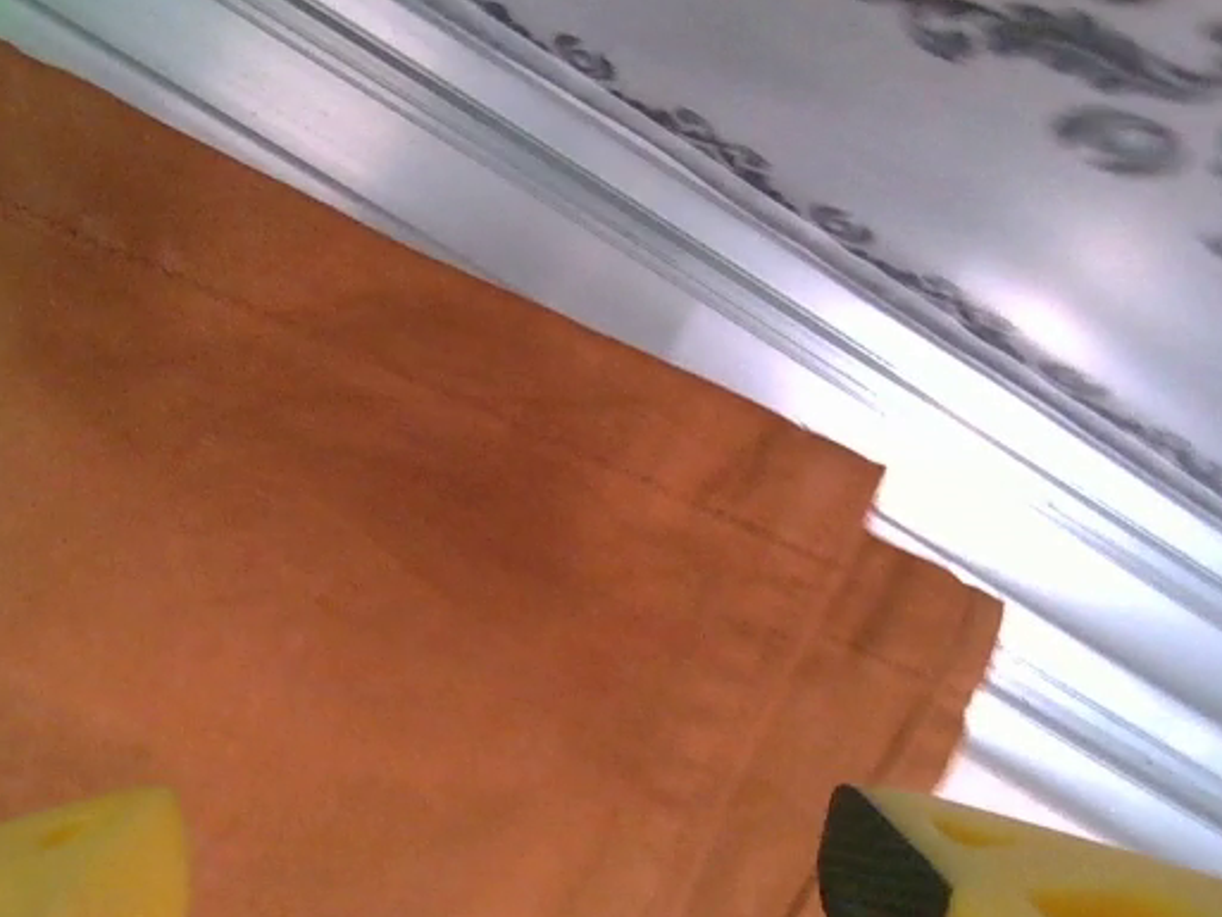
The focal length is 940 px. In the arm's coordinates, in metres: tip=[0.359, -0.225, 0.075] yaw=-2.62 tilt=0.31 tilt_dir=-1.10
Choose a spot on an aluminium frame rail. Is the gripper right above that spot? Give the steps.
Aluminium frame rail: at (530, 160)
Spot straight below the gripper: (501, 631)
Offset right in the image ≈ 0.007 m
Offset up in the image ≈ 0.082 m
Image right, in the arm's axes = (cos(yaw), sin(yaw)) = (cos(-2.62), sin(-2.62)) = (-0.867, -0.498)
Image up, in the arm's axes = (-sin(yaw), cos(yaw)) = (0.498, -0.867)
Move = offset right × image right + offset up × image up = 0.007 × (-0.867, -0.498) + 0.082 × (0.498, -0.867) = (0.035, -0.075) m
New position = tip + move = (0.359, -0.225) + (0.035, -0.075) = (0.394, -0.300) m
Length of the move = √(0.035² + (-0.075)²) = 0.083 m
Lined up (within 0.02 m)? 0.083 ≥ 0.02, so no
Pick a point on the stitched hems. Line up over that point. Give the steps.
Stitched hems: at (792, 565)
Spot straight below the gripper: (501, 631)
Offset right in the image ≈ 0.051 m
Offset up in the image ≈ 0.010 m
Image right, in the arm's axes = (cos(yaw), sin(yaw)) = (cos(-2.62), sin(-2.62)) = (-0.867, -0.498)
Image up, in the arm's axes = (-sin(yaw), cos(yaw)) = (0.498, -0.867)
Move = offset right × image right + offset up × image up = 0.051 × (-0.867, -0.498) + 0.010 × (0.498, -0.867) = (-0.039, -0.034) m
New position = tip + move = (0.359, -0.225) + (-0.039, -0.034) = (0.320, -0.259) m
Length of the move = √((-0.039)² + (-0.034)²) = 0.052 m
Lined up to begin with (within 0.02 m)? 0.052 ≥ 0.02, so no
